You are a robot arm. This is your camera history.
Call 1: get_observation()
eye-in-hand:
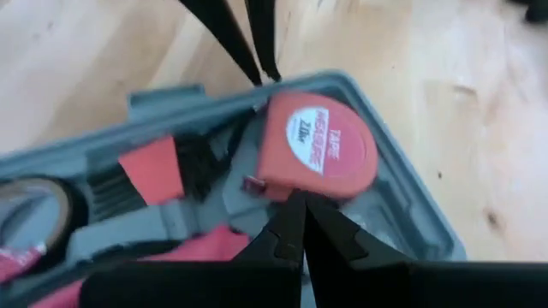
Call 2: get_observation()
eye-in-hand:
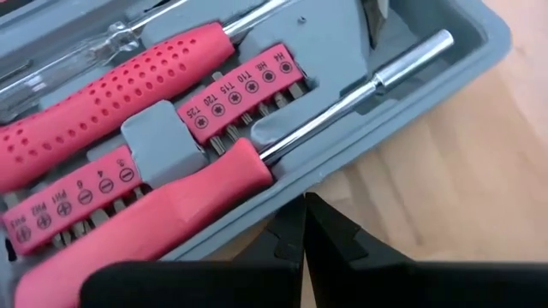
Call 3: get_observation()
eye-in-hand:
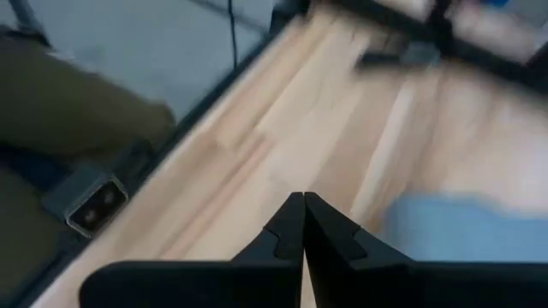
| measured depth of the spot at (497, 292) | 1.4 inches |
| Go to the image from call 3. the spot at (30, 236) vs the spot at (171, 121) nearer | The spot at (30, 236) |
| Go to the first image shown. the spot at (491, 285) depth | 1.4 inches |
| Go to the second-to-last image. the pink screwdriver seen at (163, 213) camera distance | 3.6 inches |
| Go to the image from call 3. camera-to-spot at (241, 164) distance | 10.9 inches |
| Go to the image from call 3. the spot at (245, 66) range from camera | 13.5 inches |
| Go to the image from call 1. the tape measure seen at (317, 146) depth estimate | 4.7 inches |
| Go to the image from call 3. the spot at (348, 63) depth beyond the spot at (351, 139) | 2.3 inches |
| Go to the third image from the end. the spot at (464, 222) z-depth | 6.1 inches |
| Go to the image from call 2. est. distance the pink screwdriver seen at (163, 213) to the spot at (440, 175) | 4.6 inches |
